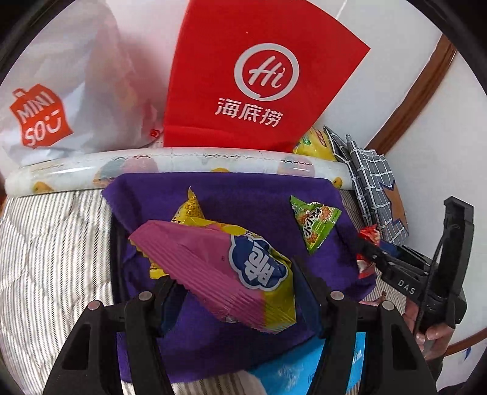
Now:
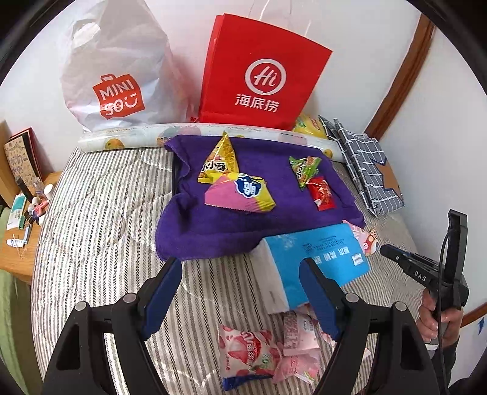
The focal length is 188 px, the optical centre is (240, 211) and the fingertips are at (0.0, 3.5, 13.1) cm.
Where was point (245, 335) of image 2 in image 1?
out of view
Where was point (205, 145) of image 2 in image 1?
[165, 187]
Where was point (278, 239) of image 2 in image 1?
[278, 378]
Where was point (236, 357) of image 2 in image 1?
out of view
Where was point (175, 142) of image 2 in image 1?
[115, 191]
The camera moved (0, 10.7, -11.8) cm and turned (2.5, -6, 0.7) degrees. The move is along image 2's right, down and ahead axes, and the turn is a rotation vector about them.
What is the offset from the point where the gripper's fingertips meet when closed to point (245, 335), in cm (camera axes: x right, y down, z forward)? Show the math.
Same point in image 1: out of view, so can't triangulate
Depth by eye ≈ 16.6 cm
Right of the camera ≈ 0.5 cm
Down from the camera ≈ 13.2 cm
Offset = (right, down, depth) - fingertips = (0.5, 13.2, 16.6) - (0.0, 3.5, 13.1) = (0.5, 9.7, 3.5) cm
Between the fingers? no
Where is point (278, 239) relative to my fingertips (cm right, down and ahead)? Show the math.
Same point in image 1: (278, 378)
Lens distortion: too large to triangulate
Depth by eye ≈ 21.1 cm
Right of the camera ≈ 4.3 cm
Down from the camera ≈ 3.3 cm
Offset = (right, down, depth) - fingertips = (4.3, 3.3, 21.1) - (0.0, 3.5, 13.1) = (4.3, -0.2, 8.0) cm
Between the fingers? no
